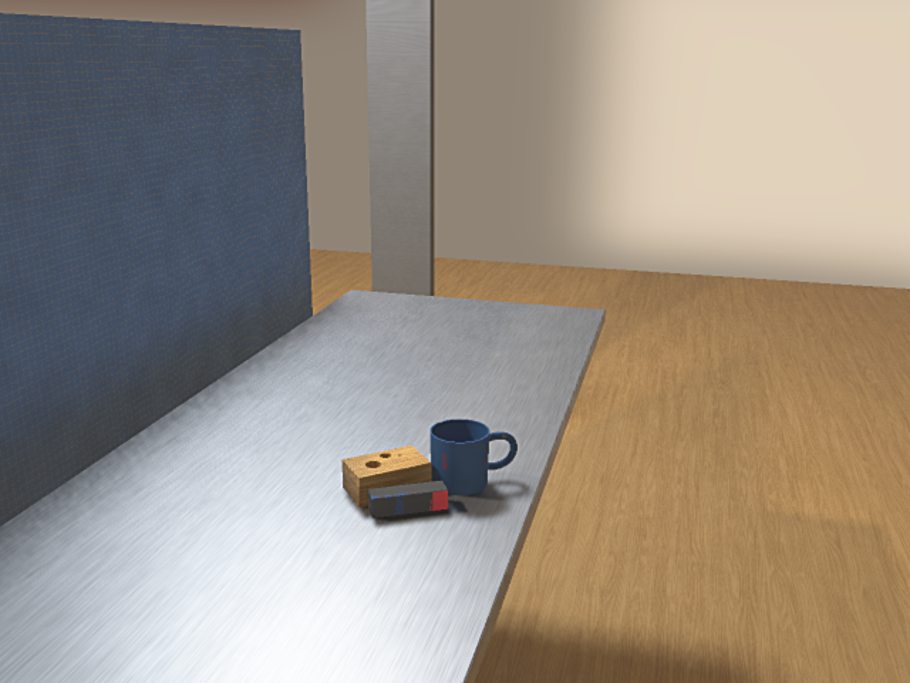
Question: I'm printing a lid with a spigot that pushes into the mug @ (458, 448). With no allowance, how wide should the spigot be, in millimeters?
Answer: 72

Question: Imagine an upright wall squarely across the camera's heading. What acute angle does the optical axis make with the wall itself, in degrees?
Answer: 72

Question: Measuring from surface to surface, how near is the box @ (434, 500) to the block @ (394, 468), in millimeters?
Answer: 7

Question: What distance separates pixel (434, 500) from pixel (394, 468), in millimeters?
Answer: 66

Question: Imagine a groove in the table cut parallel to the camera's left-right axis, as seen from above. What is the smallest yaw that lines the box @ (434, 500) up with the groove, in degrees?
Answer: 15

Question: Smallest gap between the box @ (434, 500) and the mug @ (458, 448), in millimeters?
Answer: 14

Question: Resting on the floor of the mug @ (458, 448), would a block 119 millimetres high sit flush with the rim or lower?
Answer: nope

